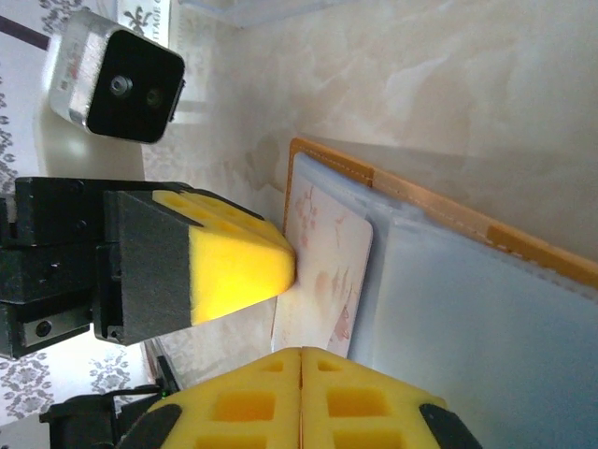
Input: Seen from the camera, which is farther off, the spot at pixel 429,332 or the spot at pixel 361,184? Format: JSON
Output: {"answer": "spot at pixel 361,184"}
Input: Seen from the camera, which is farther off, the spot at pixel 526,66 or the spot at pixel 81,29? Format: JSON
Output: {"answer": "spot at pixel 81,29"}
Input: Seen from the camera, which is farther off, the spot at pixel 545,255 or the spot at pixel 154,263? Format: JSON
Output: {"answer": "spot at pixel 154,263"}
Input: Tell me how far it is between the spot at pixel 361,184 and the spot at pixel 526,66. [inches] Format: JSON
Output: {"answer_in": 2.2}
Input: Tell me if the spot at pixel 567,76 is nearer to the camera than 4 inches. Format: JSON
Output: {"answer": true}
